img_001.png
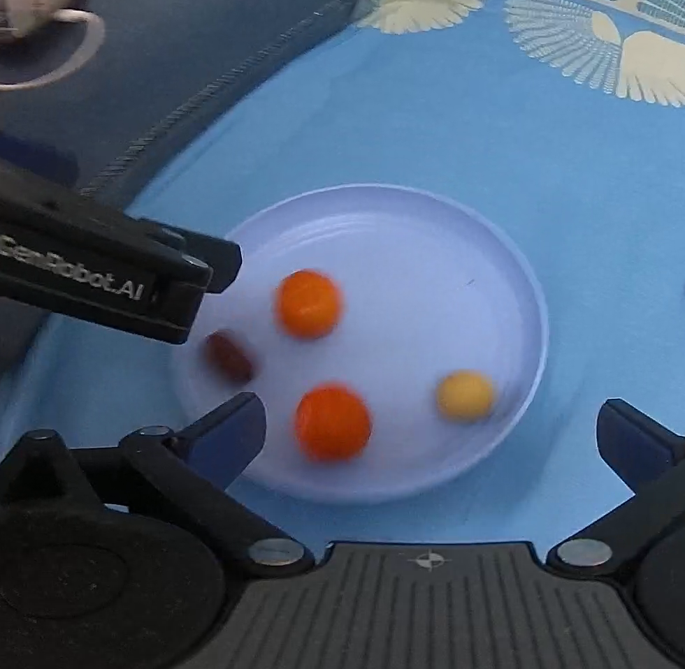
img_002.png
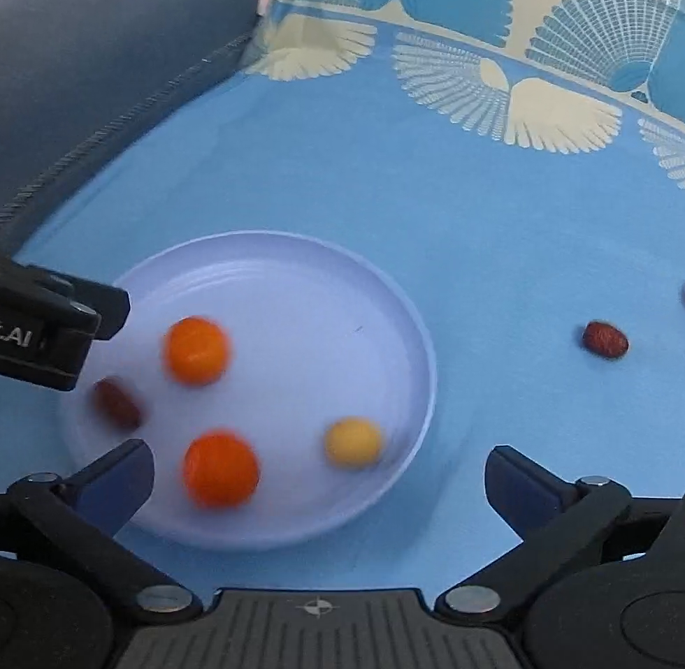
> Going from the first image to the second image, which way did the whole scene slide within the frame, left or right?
left
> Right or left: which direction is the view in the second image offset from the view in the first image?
right
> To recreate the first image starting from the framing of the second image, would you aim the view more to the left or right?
left
